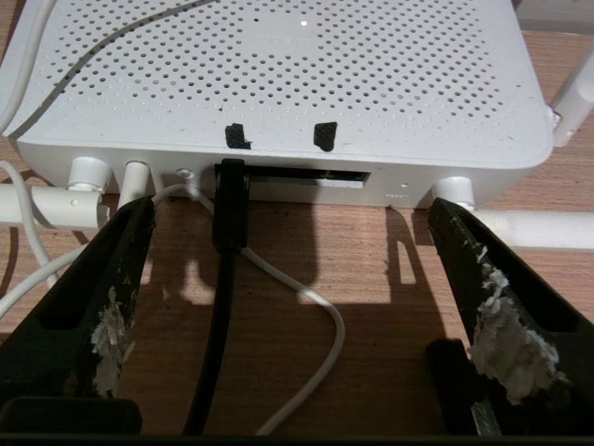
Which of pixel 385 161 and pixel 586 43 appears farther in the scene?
pixel 586 43

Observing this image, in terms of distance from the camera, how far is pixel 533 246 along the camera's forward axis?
150 millimetres

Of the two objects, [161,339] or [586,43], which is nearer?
[161,339]

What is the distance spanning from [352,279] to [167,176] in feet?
0.263

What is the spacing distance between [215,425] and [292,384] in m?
0.029

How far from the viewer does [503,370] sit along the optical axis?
0.089 meters

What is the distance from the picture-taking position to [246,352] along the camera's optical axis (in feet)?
0.464

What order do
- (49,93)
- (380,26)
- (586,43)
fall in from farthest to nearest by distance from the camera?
(586,43) > (380,26) > (49,93)

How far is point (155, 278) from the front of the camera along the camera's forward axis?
148mm

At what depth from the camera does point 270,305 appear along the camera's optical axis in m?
0.149

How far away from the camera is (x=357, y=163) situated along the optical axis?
14.2 centimetres

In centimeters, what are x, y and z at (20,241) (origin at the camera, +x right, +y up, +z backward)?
(-10.7, -0.7, -14.5)

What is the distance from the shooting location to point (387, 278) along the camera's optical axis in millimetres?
160

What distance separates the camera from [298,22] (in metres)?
0.161

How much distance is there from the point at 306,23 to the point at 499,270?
0.118m

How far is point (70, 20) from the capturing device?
14.6cm

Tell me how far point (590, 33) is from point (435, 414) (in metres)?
0.233

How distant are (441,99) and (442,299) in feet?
0.246

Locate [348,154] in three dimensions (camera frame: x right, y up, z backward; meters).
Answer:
(0.017, 0.023, -0.139)

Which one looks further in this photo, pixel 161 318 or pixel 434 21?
pixel 434 21

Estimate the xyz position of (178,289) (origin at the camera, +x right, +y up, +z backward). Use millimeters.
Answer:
(-44, -25, -147)

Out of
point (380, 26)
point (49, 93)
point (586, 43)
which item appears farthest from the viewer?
point (586, 43)

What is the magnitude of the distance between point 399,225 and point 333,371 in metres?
0.066
